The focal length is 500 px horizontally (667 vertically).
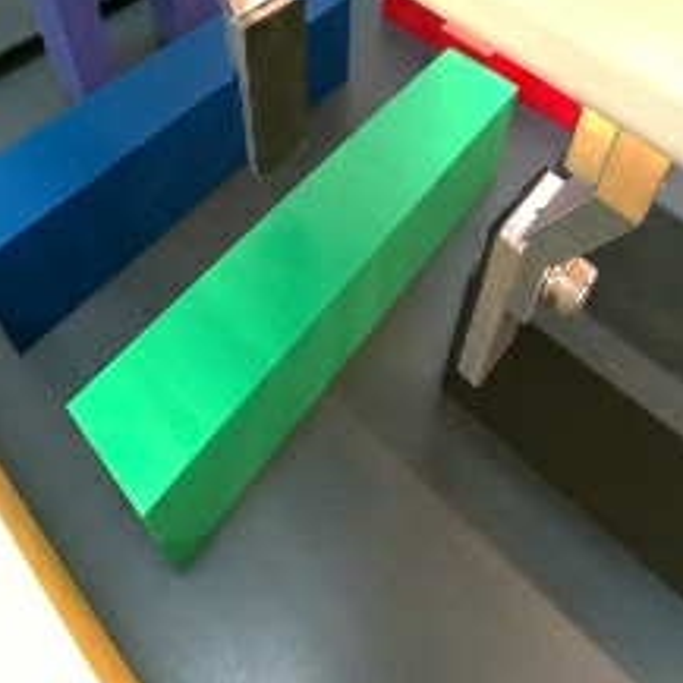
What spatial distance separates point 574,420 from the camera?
0.494 feet

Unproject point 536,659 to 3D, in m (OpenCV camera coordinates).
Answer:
(0.058, 0.072, 0.148)

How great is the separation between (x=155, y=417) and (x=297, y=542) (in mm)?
55

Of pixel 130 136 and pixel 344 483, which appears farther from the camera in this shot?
pixel 130 136

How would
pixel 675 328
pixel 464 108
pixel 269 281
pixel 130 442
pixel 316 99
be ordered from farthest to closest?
pixel 316 99 > pixel 464 108 > pixel 675 328 > pixel 269 281 > pixel 130 442

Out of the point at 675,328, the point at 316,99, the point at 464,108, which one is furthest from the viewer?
the point at 316,99

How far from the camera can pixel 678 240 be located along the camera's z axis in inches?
7.22

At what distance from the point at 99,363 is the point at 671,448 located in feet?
0.631

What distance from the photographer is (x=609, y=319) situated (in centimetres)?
19.6

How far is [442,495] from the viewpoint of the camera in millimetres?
170

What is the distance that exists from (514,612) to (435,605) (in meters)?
0.025

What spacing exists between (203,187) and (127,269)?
0.045 meters

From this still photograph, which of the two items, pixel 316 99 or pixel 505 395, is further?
pixel 316 99

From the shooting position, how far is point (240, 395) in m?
0.143

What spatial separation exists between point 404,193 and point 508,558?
10.2cm

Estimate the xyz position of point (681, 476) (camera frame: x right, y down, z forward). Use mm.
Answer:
(93, 28, 134)

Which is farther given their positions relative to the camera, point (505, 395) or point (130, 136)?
point (130, 136)

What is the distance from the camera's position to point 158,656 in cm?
14.4

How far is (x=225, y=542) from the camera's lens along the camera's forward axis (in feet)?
0.526

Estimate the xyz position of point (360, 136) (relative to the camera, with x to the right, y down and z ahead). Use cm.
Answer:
(0.8, -6.2, 19.9)

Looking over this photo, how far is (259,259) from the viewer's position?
16.7 cm

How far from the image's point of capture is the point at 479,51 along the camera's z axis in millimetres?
253

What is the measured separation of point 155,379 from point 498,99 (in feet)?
0.550
